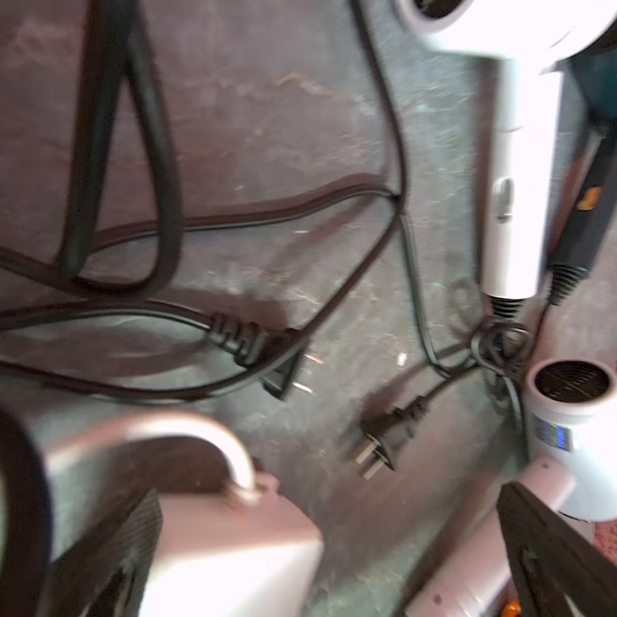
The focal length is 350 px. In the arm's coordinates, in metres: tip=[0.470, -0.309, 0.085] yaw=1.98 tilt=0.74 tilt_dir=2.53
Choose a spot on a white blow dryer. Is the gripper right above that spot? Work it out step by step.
White blow dryer: at (532, 33)
Going straight down, the gripper lands at: (233, 418)
Error right in the image ≈ 0.137 m
Error up in the image ≈ 0.166 m
Image right, in the arm's axes = (cos(yaw), sin(yaw)) = (cos(1.98), sin(1.98)) = (-0.398, 0.917)
Image up, in the arm's axes = (-sin(yaw), cos(yaw)) = (-0.917, -0.398)
Move = error right * image right + error up * image up = 0.137 * (-0.398, 0.917) + 0.166 * (-0.917, -0.398) = (-0.207, 0.060) m
Target = tip + move = (0.470, -0.309) + (-0.207, 0.060) = (0.263, -0.249) m
Length of the move = sqrt((-0.207)^2 + 0.060^2) = 0.216 m
Lined up (within 0.02 m)? 0.216 >= 0.02, so no
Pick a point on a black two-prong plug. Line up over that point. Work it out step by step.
Black two-prong plug: at (388, 429)
Going straight down, the gripper lands at: (233, 418)
Error right in the image ≈ 0.082 m
Error up in the image ≈ -0.022 m
Image right, in the arm's axes = (cos(yaw), sin(yaw)) = (cos(1.98), sin(1.98)) = (-0.398, 0.917)
Image up, in the arm's axes = (-sin(yaw), cos(yaw)) = (-0.917, -0.398)
Move = error right * image right + error up * image up = 0.082 * (-0.398, 0.917) + (-0.022) * (-0.917, -0.398) = (-0.012, 0.084) m
Target = tip + move = (0.470, -0.309) + (-0.012, 0.084) = (0.458, -0.225) m
Length of the move = sqrt((-0.012)^2 + 0.084^2) = 0.085 m
Lined up to begin with (within 0.02 m)? 0.085 >= 0.02, so no
